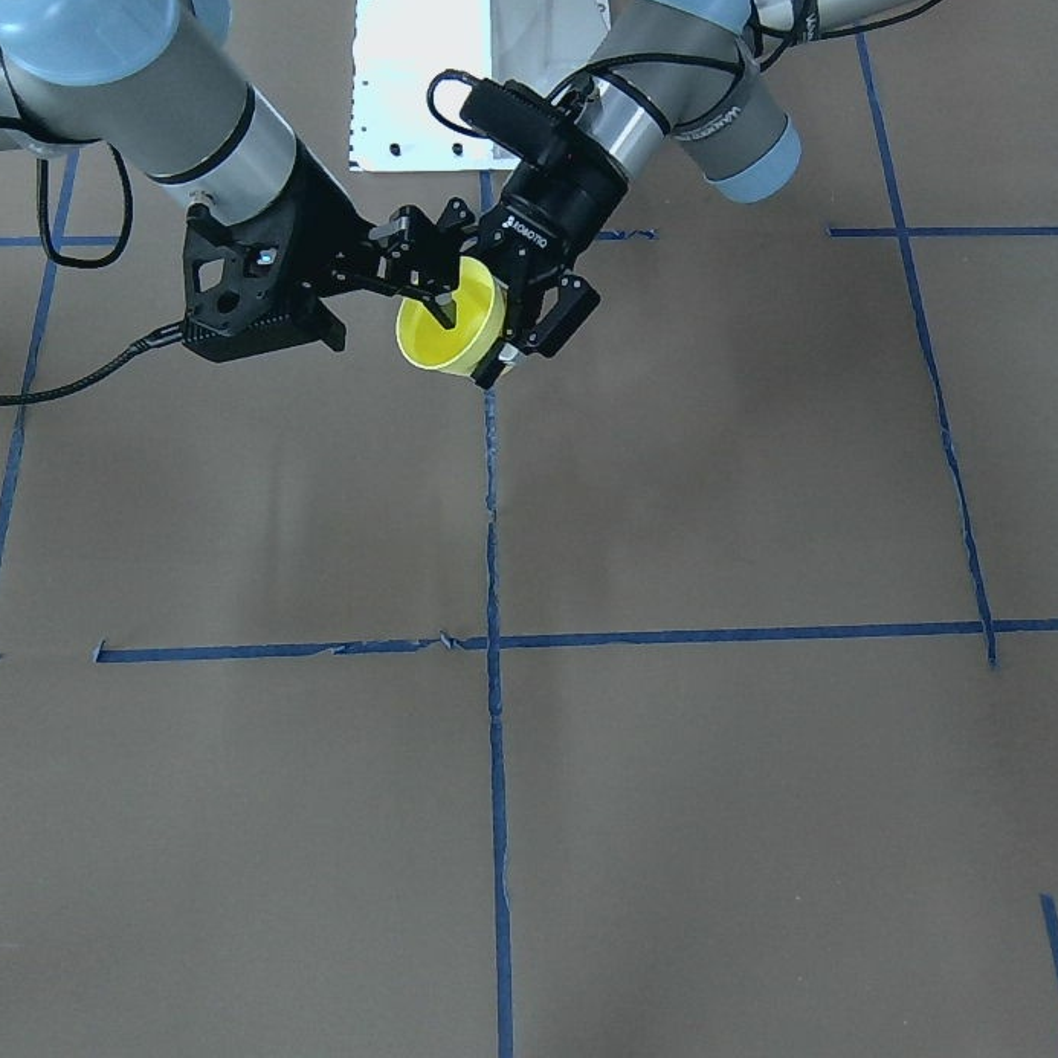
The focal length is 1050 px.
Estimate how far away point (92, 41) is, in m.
0.470
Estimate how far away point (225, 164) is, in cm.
54.5
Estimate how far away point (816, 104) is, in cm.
108.1
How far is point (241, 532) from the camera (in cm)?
87.0
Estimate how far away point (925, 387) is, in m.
0.956
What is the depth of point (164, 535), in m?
0.859
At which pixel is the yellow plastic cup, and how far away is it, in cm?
(478, 293), 76.8 cm
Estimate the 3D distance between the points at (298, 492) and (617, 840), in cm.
38.2
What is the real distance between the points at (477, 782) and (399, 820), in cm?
6.3
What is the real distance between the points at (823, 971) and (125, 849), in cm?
50.7
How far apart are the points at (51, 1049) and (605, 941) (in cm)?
37.9
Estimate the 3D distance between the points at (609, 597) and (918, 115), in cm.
61.9
